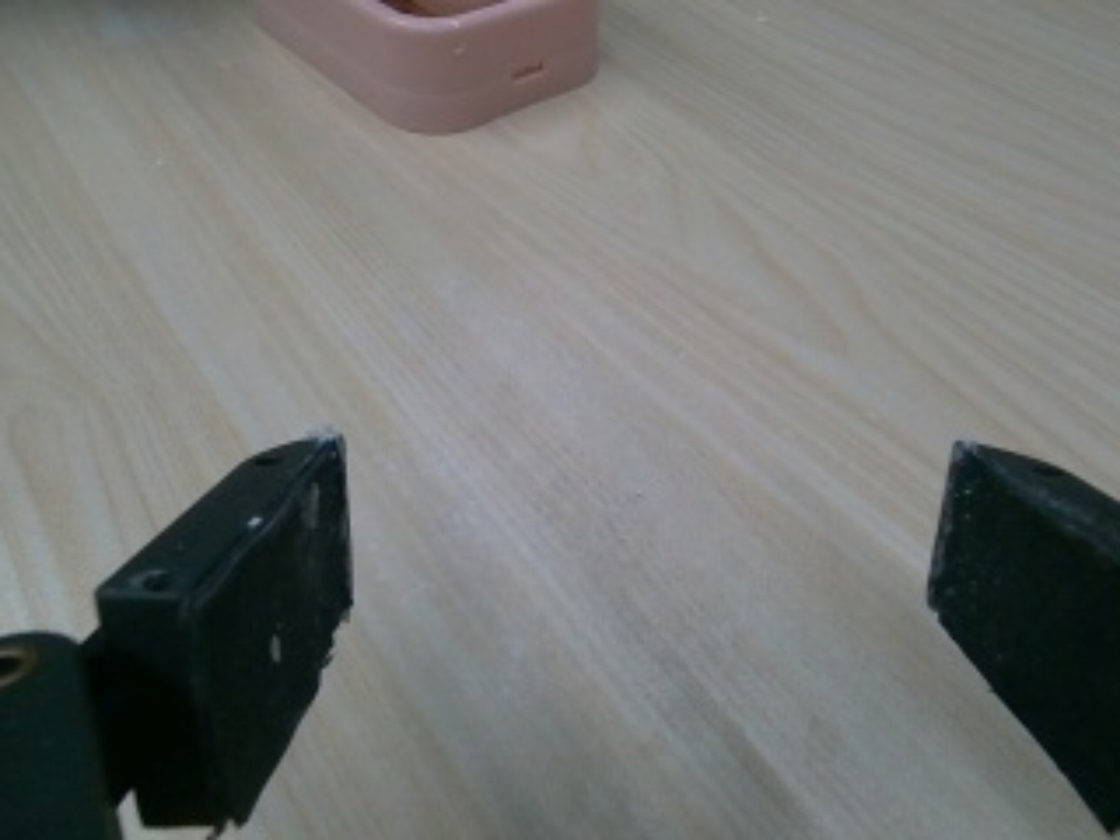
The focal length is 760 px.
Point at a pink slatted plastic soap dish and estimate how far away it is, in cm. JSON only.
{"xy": [446, 61], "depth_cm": 22.8}
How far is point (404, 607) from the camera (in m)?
0.141
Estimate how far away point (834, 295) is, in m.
0.199
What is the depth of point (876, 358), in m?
0.185
